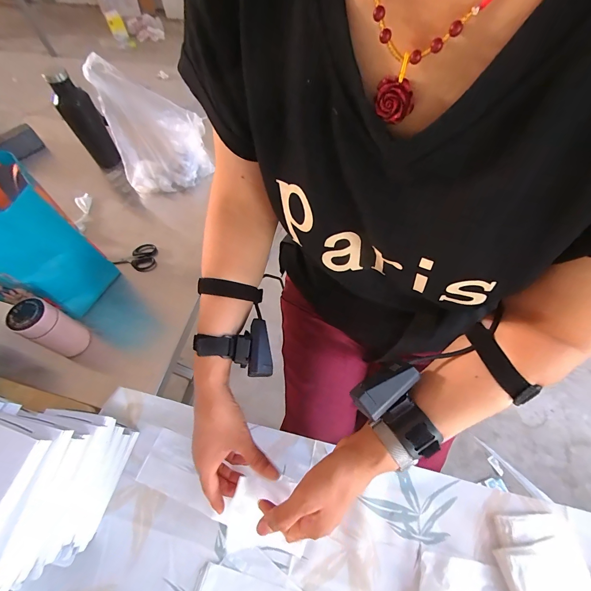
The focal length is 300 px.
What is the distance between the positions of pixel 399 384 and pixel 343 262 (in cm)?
13.5

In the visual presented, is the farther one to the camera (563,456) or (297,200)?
(563,456)

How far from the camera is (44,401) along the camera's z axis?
0.490 metres

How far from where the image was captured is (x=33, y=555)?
0.296 meters

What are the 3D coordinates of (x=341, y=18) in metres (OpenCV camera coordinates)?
(0.025, -0.151, 0.176)

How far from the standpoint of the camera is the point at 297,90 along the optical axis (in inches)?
8.40

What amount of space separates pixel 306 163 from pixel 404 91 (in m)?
0.087

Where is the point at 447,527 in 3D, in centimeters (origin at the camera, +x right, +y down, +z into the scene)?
(20.0, 30.7, 39.1)

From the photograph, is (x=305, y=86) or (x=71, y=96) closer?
(x=305, y=86)

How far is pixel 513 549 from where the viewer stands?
373 mm

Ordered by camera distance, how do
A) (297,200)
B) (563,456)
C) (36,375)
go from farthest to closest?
(563,456) → (36,375) → (297,200)

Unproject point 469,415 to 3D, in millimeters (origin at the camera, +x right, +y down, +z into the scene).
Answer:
(169, 119, 296)

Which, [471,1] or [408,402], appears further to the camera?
[408,402]

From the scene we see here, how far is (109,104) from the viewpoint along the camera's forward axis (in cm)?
69.4

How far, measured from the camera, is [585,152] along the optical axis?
166mm

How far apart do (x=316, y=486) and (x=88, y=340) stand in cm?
54.6

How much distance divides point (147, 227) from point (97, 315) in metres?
0.259

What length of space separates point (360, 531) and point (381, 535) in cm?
2.8

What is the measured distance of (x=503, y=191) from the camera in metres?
0.195

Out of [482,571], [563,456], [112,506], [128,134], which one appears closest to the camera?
[482,571]

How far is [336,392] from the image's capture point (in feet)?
1.549

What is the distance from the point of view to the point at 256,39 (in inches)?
8.12

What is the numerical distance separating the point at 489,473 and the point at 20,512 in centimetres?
108.0
